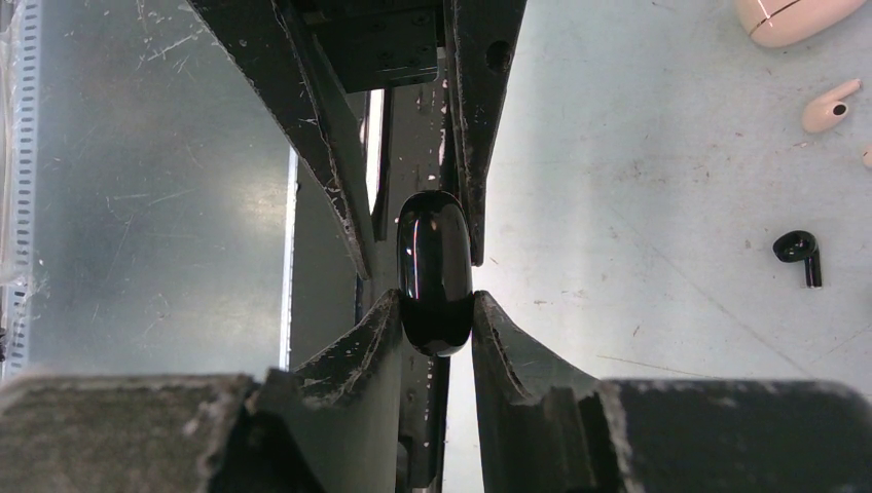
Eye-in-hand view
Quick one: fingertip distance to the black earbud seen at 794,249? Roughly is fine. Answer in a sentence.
The black earbud seen at 794,249 lies roughly 199 millimetres from the fingertips.
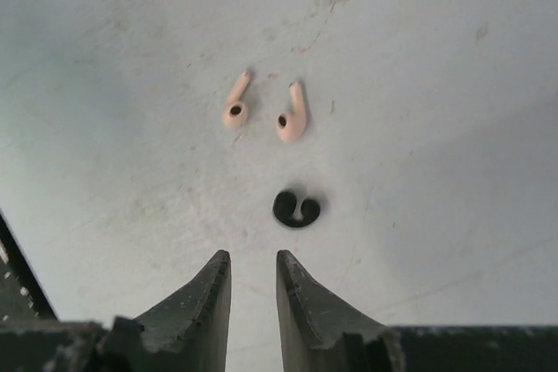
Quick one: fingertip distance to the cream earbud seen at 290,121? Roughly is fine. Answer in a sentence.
The cream earbud seen at 290,121 lies roughly 90 millimetres from the fingertips.
